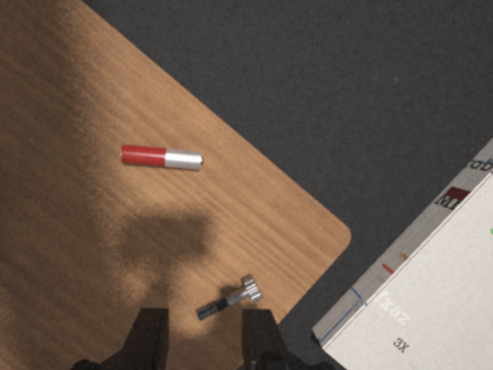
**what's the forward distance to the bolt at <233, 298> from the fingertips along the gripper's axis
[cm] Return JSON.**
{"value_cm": 5.5}

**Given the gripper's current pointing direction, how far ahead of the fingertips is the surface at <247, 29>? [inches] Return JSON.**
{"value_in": 2.7}

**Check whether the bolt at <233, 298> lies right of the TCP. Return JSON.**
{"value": true}

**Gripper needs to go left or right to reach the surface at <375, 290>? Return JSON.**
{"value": "right"}

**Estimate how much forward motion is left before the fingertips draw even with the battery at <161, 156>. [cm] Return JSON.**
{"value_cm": 5.5}

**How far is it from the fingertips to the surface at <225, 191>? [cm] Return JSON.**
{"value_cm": 7.7}

